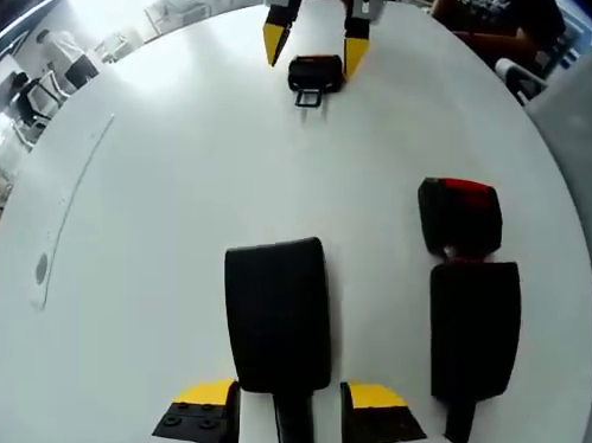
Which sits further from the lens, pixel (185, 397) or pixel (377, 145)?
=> Pixel (377, 145) sits farther back.
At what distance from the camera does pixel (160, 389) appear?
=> Looks like 12 centimetres.
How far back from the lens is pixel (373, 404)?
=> Somewhere near 7 centimetres.
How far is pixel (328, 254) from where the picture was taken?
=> The camera is 14 centimetres from pixel (328, 254).
